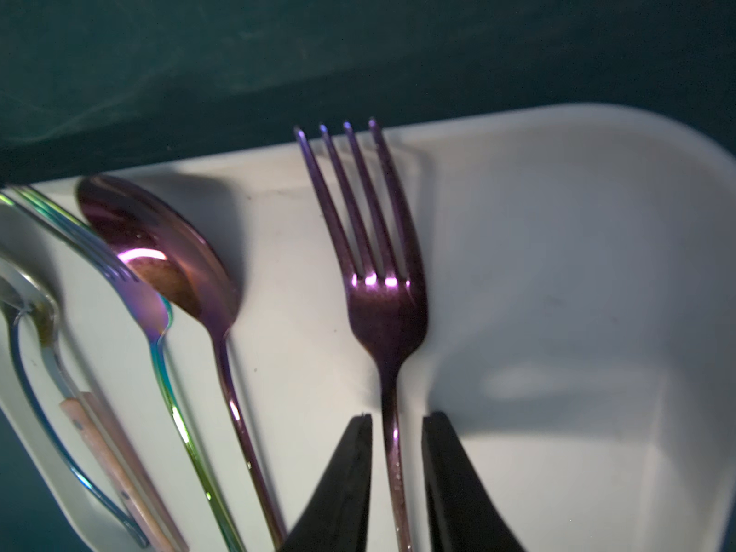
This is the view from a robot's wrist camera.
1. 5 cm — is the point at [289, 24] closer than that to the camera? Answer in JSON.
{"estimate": false}
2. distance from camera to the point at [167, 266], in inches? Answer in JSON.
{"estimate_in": 3.5}
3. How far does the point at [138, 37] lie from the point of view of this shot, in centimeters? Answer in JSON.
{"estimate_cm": 9.0}
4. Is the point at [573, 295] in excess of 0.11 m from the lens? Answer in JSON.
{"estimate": false}
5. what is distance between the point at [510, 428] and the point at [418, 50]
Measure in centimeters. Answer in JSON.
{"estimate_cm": 9.4}
